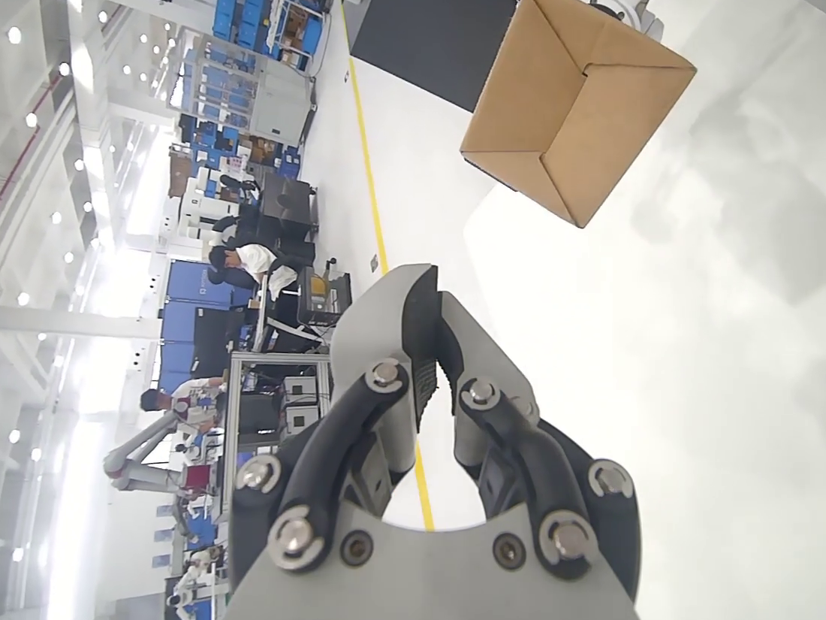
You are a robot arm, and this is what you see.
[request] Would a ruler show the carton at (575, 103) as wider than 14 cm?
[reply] no
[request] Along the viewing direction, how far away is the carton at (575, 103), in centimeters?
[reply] 16.8
